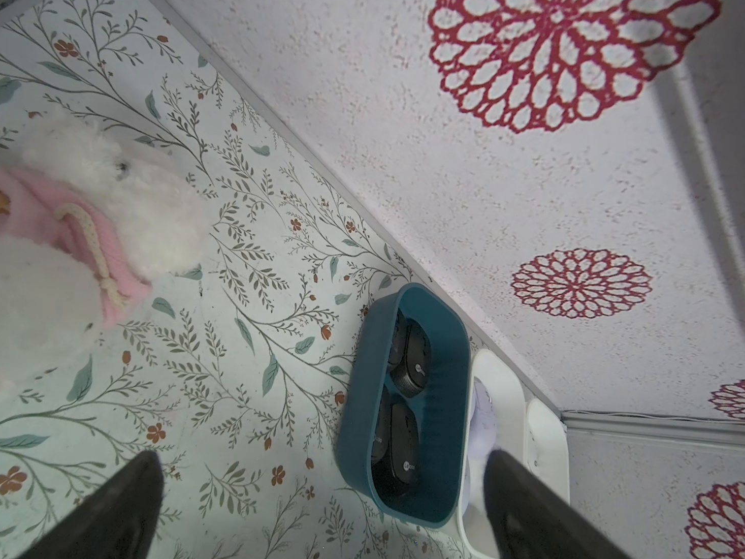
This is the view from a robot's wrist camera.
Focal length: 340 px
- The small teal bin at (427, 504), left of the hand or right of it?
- The small teal bin at (427, 504) is positioned to the gripper's right.
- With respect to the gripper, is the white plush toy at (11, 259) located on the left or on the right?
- With the gripper as reference, the white plush toy at (11, 259) sits to the left.
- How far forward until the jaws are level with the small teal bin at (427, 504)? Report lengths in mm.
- Along the tool axis, the small teal bin at (427, 504) sits beyond the tool tip by 180 millimetres.
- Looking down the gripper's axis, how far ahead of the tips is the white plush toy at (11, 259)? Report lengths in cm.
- The forward distance from the fingertips along the approach axis to the white plush toy at (11, 259) is 4.7 centimetres.
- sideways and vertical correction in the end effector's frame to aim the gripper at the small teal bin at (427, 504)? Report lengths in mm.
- The in-plane displacement from the gripper axis to the small teal bin at (427, 504) amounts to 118 millimetres to the right and 319 millimetres down.
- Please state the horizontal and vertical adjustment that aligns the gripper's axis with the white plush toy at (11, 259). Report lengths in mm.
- The sideways and vertical offset from the gripper's axis to the white plush toy at (11, 259) is 112 millimetres to the left and 39 millimetres up.
